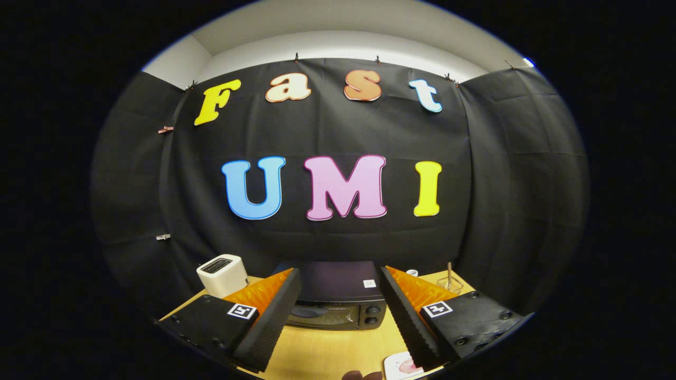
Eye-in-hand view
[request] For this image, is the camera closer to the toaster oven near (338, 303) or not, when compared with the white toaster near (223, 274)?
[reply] yes
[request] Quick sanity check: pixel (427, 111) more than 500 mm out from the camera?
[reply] yes
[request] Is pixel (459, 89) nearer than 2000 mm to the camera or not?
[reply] yes
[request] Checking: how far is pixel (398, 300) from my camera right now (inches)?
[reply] 3.5 in
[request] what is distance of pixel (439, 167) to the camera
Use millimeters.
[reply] 778 mm
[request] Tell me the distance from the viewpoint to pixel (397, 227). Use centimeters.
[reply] 77.1 cm
